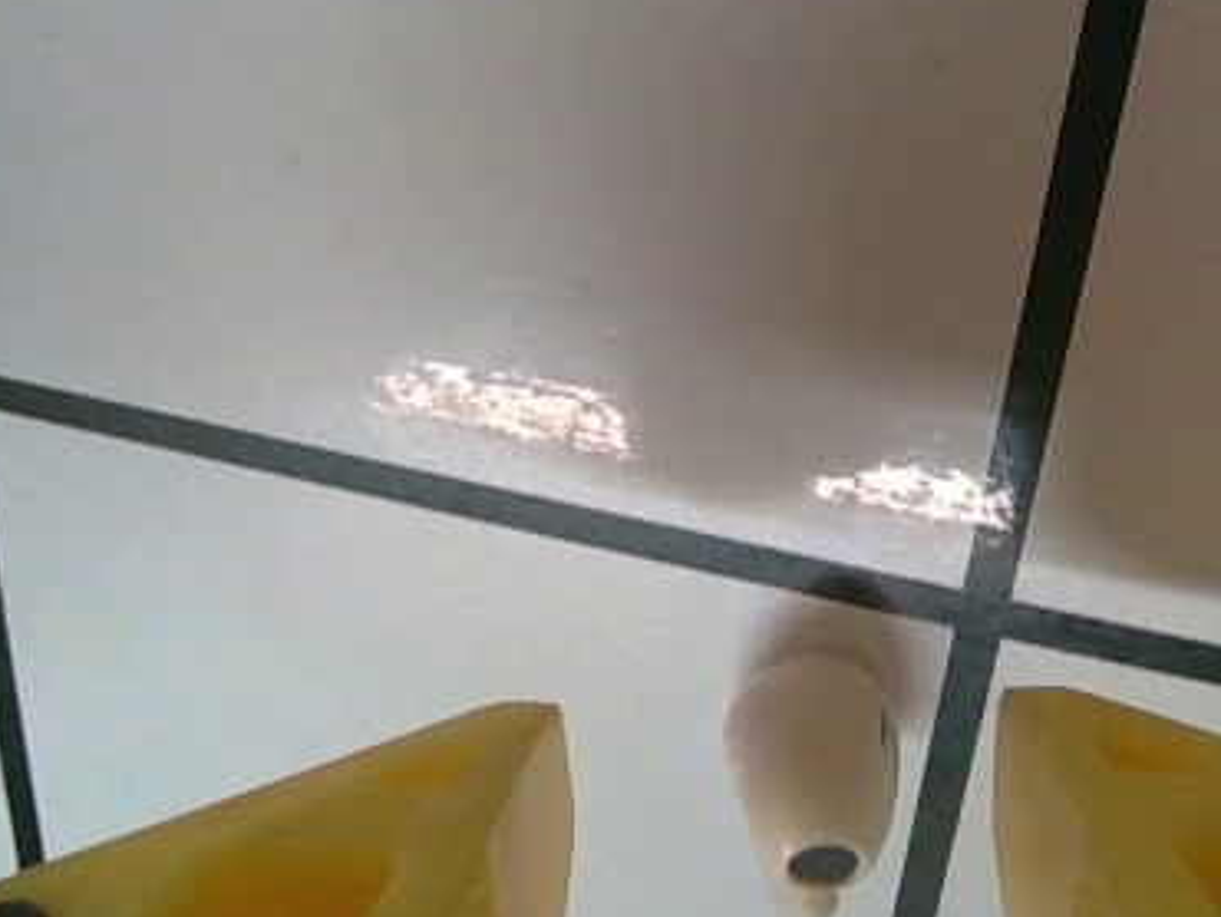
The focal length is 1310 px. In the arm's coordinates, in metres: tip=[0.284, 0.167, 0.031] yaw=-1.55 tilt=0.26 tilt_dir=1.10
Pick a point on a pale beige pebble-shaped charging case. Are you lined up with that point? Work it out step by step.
Pale beige pebble-shaped charging case: pixel (810, 730)
Where the gripper would land: (829, 601)
Gap right in the picture ≈ 0.000 m
Gap up in the picture ≈ -0.008 m
Picture right, in the arm's axes = (cos(yaw), sin(yaw)) = (cos(-1.55), sin(-1.55)) = (0.021, -1.000)
Picture up, in the arm's axes = (-sin(yaw), cos(yaw)) = (1.000, 0.021)
Move = gap right × picture right + gap up × picture up = 0.000 × (0.021, -1.000) + (-0.008) × (1.000, 0.021) = (-0.008, 0.000) m
New position = tip + move = (0.284, 0.167) + (-0.008, 0.000) = (0.276, 0.167) m
Distance to move = √((-0.008)² + 0.000²) = 0.008 m
Lined up (within 0.02 m)? 0.008 < 0.02, so yes
